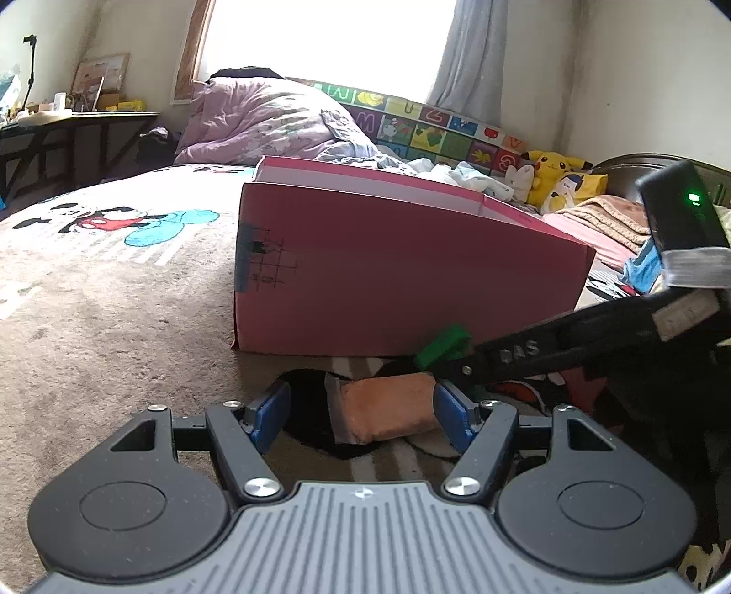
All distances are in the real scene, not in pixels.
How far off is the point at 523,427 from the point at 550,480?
3.2 centimetres

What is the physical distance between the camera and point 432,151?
170.0cm

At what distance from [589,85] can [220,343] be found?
2.334 meters

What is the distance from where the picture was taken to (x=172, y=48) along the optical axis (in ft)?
4.019

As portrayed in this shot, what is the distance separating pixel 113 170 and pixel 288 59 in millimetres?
1129

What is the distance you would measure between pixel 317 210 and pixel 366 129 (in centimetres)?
165.8

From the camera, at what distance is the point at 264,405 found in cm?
10.9

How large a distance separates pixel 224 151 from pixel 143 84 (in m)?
1.022

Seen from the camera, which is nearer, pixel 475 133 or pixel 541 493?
pixel 541 493

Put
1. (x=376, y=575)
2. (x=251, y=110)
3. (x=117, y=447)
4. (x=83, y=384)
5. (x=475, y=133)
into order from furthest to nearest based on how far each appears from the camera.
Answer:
(x=475, y=133) > (x=251, y=110) > (x=83, y=384) > (x=117, y=447) > (x=376, y=575)

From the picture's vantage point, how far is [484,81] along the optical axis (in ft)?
4.897

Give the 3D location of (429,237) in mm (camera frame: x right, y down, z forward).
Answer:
(40, -40, 199)

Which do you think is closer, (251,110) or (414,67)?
(251,110)

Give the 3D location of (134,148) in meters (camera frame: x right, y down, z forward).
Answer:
(-1.232, -0.847, 1.405)

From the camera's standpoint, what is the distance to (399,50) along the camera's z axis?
1.433 meters

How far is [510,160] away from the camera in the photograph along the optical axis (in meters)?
1.741

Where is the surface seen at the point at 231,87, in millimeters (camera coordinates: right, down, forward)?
(-509, -843, 1065)

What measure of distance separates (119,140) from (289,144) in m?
1.169

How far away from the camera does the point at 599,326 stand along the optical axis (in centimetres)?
10.3

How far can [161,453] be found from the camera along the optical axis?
0.212ft

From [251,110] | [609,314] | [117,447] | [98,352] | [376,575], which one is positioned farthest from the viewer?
[251,110]

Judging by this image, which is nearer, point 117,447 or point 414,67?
point 117,447

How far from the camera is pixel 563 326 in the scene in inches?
4.50
